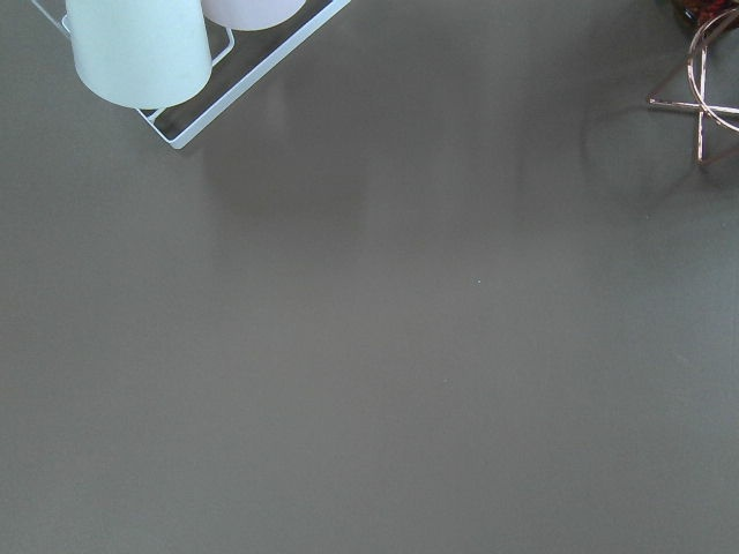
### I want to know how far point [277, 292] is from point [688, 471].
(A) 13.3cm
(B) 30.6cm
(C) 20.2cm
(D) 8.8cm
B

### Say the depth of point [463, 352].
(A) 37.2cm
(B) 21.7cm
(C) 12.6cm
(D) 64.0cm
A

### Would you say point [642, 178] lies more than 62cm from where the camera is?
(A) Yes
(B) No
B

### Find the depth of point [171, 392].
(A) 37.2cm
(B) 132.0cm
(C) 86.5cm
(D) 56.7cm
A

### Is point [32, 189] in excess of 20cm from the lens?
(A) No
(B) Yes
B

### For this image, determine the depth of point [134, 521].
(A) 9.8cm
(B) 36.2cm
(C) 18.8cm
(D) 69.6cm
B

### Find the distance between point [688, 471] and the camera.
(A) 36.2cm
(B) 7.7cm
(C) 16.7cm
A

